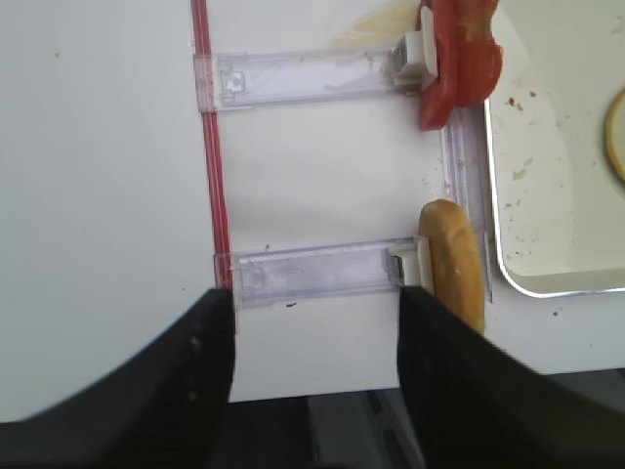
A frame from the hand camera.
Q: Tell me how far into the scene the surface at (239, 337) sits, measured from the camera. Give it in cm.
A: ~33.6 cm
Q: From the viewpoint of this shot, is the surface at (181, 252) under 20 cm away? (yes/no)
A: No
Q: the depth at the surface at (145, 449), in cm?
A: ~6.2 cm
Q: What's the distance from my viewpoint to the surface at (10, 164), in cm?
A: ~33.1 cm
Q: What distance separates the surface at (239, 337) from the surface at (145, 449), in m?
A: ~0.282 m
